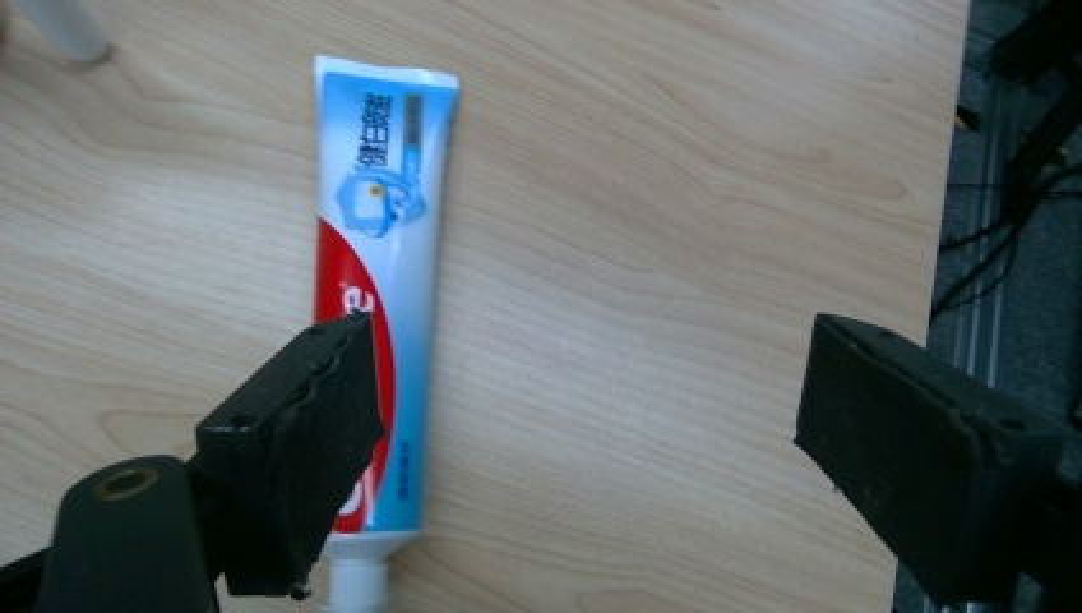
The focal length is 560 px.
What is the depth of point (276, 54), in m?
0.237
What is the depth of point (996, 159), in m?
1.074
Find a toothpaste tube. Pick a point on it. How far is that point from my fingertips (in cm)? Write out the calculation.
Where the fingertips would meet: pixel (584, 338), depth ≈ 11.2 cm
Toothpaste tube: pixel (384, 105), depth ≈ 22.3 cm
Ahead = object depth - fingertip depth = 22.3 - 11.2 = 11.1 cm
Right of the fingertips ≈ -7.2 cm
Down from the fingertips ≈ -8.7 cm
Total distance = sqrt(ahead^2 + right^2 + down^2) = sqrt(11.1^2 + (-7.2)^2 + (-8.7)^2) = 15.8 cm
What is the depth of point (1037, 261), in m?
1.033
